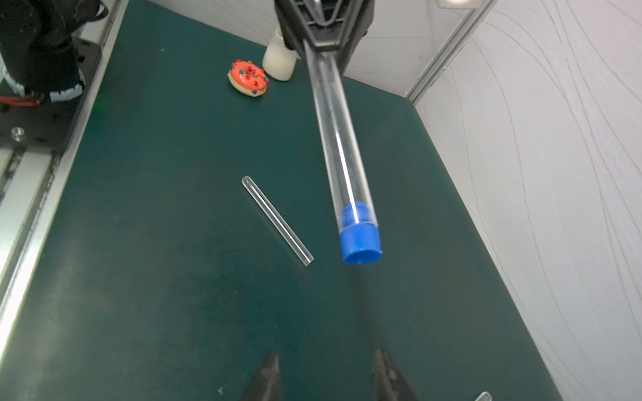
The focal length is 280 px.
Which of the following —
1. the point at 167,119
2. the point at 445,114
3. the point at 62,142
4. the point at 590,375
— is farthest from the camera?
the point at 445,114

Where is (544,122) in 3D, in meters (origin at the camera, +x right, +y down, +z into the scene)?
(0.450, -0.146, 0.560)

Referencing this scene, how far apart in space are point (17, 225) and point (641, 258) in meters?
0.79

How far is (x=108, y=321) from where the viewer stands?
25.7cm

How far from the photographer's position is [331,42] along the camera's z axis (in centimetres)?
15.2

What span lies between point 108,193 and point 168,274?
0.12m

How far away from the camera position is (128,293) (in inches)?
10.85

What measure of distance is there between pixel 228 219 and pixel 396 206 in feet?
1.11

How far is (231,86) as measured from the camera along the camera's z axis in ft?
1.73

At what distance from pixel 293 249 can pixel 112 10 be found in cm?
49.5

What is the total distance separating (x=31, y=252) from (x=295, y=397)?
0.29 meters

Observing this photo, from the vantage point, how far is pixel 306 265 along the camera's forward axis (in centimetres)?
38.7

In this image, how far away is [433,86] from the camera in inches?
32.64

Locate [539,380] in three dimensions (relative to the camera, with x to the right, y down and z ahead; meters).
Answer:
(0.384, 0.296, 0.475)

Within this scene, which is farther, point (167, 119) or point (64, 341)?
point (167, 119)

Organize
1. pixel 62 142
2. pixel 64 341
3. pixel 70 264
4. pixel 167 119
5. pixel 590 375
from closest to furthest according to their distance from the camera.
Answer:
pixel 64 341 < pixel 70 264 < pixel 62 142 < pixel 167 119 < pixel 590 375

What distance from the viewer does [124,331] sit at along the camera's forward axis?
0.26 m

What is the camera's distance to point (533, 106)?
58.1 cm

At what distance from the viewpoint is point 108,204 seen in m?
0.31

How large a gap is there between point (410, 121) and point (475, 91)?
0.17m

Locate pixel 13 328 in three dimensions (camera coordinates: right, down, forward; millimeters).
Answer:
(-251, 98, 228)

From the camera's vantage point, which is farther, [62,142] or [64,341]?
[62,142]

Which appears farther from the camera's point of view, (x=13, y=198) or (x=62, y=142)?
(x=62, y=142)
